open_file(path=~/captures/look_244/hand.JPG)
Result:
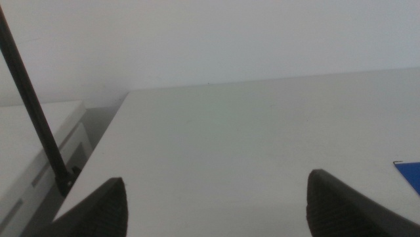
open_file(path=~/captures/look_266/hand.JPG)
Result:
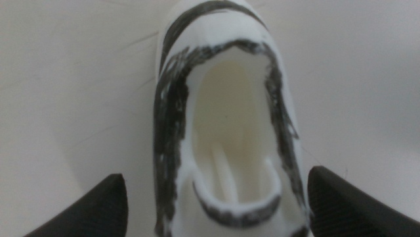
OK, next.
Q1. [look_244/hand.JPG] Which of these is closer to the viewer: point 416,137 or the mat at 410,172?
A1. mat at 410,172

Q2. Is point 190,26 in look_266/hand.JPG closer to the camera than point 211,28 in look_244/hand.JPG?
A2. Yes.

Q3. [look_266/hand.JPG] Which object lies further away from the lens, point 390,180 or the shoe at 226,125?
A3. point 390,180

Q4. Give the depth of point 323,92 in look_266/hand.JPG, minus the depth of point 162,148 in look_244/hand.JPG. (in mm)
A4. -300

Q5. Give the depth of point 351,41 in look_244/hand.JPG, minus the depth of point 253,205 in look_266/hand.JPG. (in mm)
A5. 495

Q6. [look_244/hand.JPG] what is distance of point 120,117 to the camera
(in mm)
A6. 566

